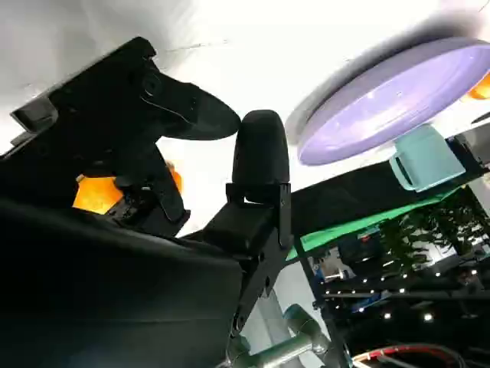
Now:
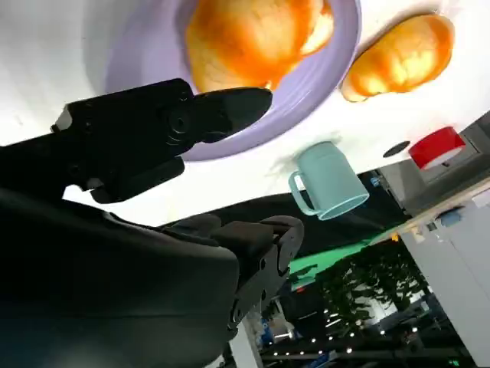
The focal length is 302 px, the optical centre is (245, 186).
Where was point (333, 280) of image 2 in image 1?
[389, 226]
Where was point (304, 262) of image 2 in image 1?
[376, 218]
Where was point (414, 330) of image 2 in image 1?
[473, 272]
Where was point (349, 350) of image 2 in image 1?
[402, 290]
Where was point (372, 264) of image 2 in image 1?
[431, 210]
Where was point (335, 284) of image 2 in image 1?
[392, 230]
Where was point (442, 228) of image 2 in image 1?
out of view
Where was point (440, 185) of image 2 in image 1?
out of view
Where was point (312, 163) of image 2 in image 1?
[411, 144]
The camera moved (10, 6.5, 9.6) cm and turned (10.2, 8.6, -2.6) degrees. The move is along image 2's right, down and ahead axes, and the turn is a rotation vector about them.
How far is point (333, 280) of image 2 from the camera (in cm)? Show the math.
In image 1: (389, 226)
Lens distortion: small
With the camera's turn undone = (389, 226) rotated by (-10.2, -8.6, 2.6) degrees = (338, 284)
Parallax in x = 338 - 333 = 5 px, too small to triangulate
Depth: about 387.9 cm
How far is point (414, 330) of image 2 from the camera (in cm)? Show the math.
In image 1: (473, 272)
Lens distortion: small
With the camera's turn undone = (473, 272) rotated by (-10.2, -8.6, 2.6) degrees = (416, 332)
Parallax in x = 416 - 414 = 2 px, too small to triangulate
Depth: about 415.0 cm
